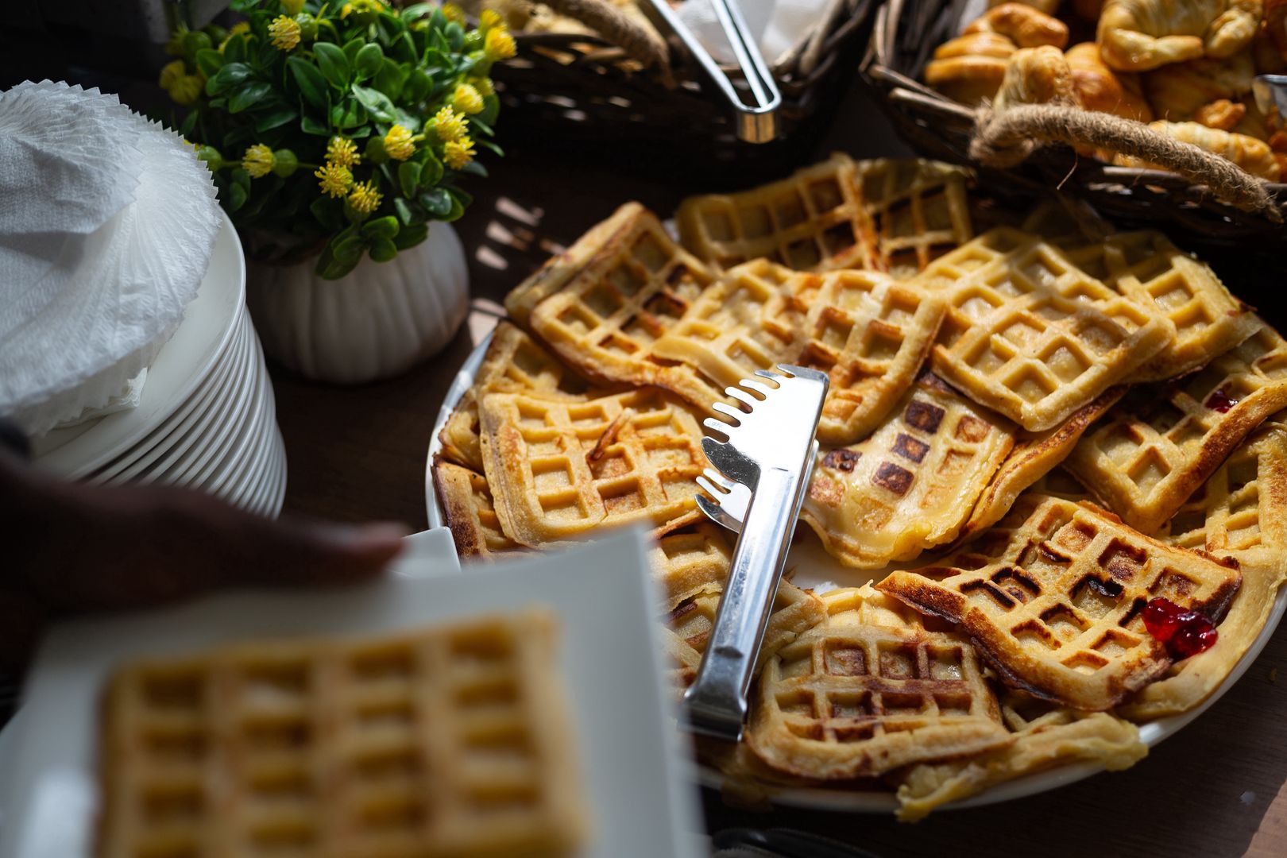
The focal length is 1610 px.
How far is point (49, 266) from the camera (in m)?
0.607
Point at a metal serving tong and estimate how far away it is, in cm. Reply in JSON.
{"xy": [763, 529], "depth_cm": 68.7}
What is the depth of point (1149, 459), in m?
0.744
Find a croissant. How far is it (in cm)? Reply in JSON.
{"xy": [1106, 85], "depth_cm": 82.2}
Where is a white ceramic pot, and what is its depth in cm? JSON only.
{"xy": [362, 311], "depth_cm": 80.3}
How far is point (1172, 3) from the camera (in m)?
0.818
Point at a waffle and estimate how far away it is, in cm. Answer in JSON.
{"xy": [1066, 598], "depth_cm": 70.1}
